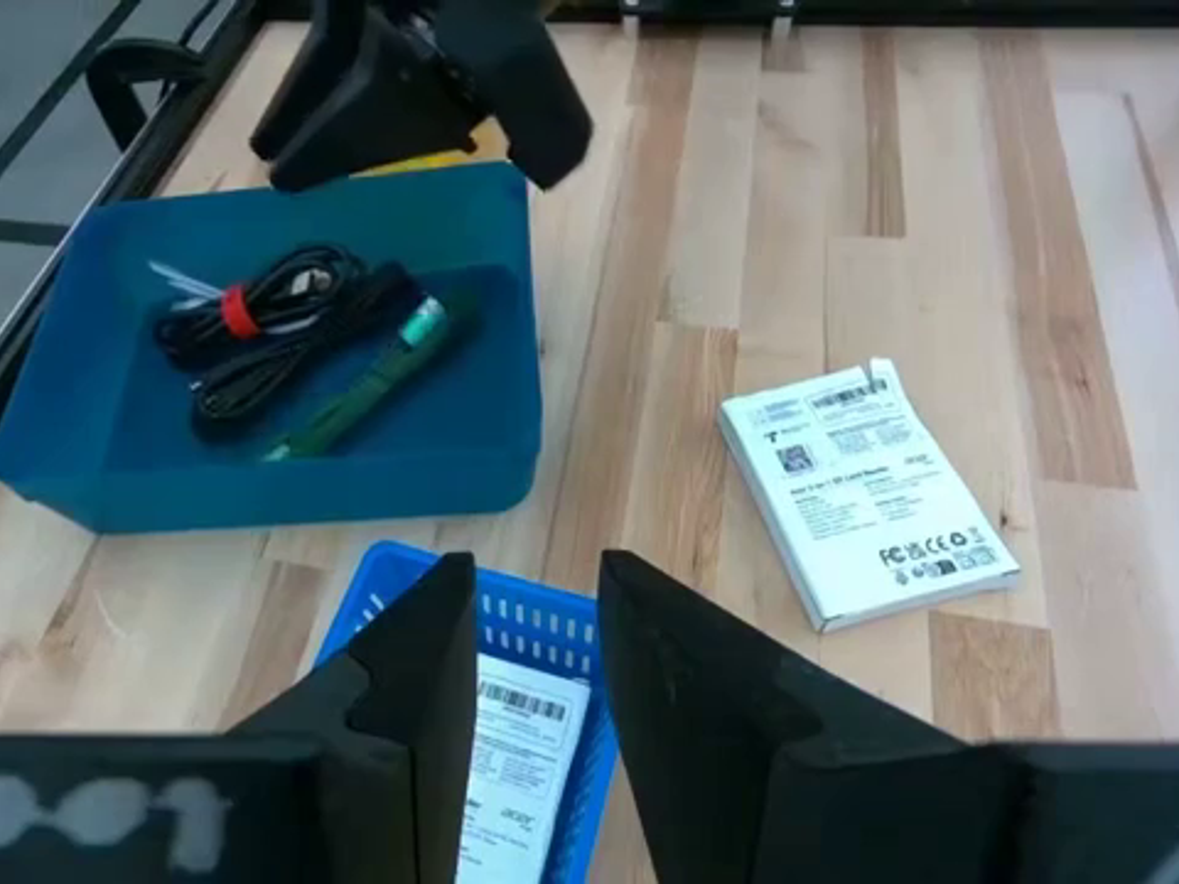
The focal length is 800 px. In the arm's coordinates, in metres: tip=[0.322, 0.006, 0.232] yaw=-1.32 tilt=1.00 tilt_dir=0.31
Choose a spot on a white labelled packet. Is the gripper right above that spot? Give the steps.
White labelled packet: at (512, 752)
Where the gripper would land: (560, 857)
Offset right in the image ≈ -0.016 m
Offset up in the image ≈ 0.035 m
Image right, in the arm's axes = (cos(yaw), sin(yaw)) = (cos(-1.32), sin(-1.32)) = (0.248, -0.969)
Image up, in the arm's axes = (-sin(yaw), cos(yaw)) = (0.969, 0.248)
Move = offset right × image right + offset up × image up = -0.016 × (0.248, -0.969) + 0.035 × (0.969, 0.248) = (0.030, 0.024) m
Goal = tip + move = (0.322, 0.006) + (0.030, 0.024) = (0.352, 0.030) m
Distance to move = √(0.030² + 0.024²) = 0.038 m
Lined up (within 0.02 m)? 0.038 ≥ 0.02, so no
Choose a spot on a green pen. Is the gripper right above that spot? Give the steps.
Green pen: at (372, 391)
Where the gripper would land: (560, 857)
Offset right in the image ≈ -0.087 m
Offset up in the image ≈ 0.231 m
Image right, in the arm's axes = (cos(yaw), sin(yaw)) = (cos(-1.32), sin(-1.32)) = (0.248, -0.969)
Image up, in the arm's axes = (-sin(yaw), cos(yaw)) = (0.969, 0.248)
Move = offset right × image right + offset up × image up = -0.087 × (0.248, -0.969) + 0.231 × (0.969, 0.248) = (0.202, 0.142) m
Goal = tip + move = (0.322, 0.006) + (0.202, 0.142) = (0.524, 0.148) m
Distance to move = √(0.202² + 0.142²) = 0.247 m
Lined up (within 0.02 m)? 0.247 ≥ 0.02, so no
